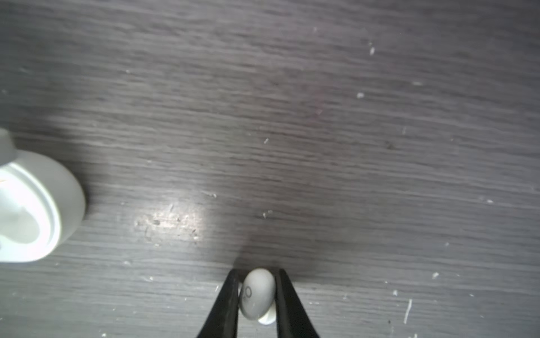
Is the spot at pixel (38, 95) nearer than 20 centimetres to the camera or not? yes
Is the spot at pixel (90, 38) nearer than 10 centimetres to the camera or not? yes
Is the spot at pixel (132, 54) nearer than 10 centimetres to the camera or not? yes
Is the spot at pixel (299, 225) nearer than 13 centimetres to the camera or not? yes
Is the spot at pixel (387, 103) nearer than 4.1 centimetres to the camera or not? no
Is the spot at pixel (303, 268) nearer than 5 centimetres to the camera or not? no
